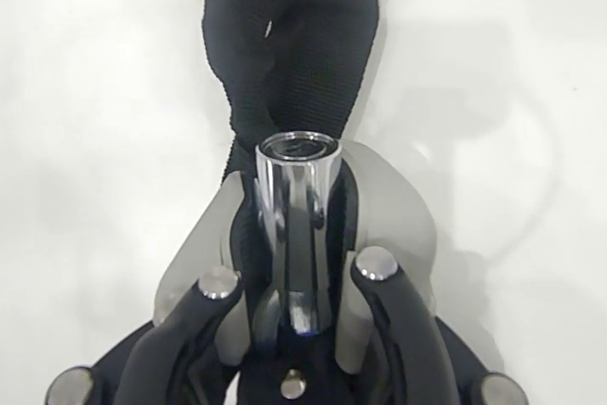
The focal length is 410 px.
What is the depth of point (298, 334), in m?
0.110
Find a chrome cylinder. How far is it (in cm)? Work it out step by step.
Location: (292, 172)
Edges: (293, 332), (299, 131)
Size in pixels = √((299 − 293)² + (332 − 131)²) = 201 px
Real size ≈ 5.4 cm
Depth = focal length × real size ÷ size in pixels = 410 × 5.4 ÷ 201 = 11.0 cm
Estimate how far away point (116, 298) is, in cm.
17.5
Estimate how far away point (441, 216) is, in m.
0.136
